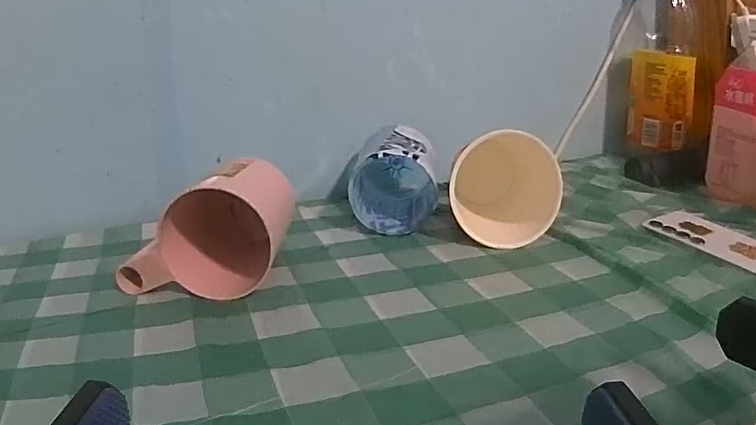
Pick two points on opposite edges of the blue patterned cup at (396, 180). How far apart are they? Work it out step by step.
Actual size ≈ 6.9 cm
Opposite edges: (346, 189), (434, 174)
Size in pixels = sqrt((434 - 346)^2 + (189 - 174)^2) = 89 px
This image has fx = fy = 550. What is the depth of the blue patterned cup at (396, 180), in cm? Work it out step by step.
Distance from the camera = focal length * actual size / size in pixels = 550 * 6.9 / 89 = 42.6 cm
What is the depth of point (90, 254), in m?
0.400
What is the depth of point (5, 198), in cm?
41.4
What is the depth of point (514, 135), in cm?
38.6
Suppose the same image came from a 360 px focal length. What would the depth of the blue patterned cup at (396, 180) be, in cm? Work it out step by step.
Distance from the camera = focal length * actual size / size in pixels = 360 * 6.9 / 89 = 27.9 cm
